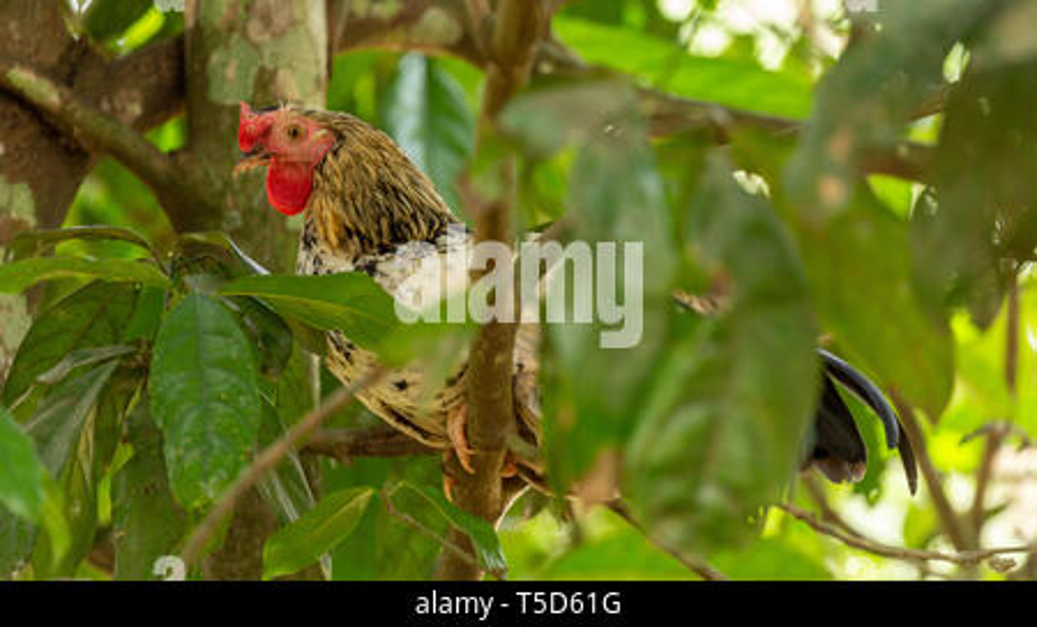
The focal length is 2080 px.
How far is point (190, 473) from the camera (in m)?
1.492
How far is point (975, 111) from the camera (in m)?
1.135
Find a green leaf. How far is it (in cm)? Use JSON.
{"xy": [727, 381], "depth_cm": 105.3}
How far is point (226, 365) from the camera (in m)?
1.538
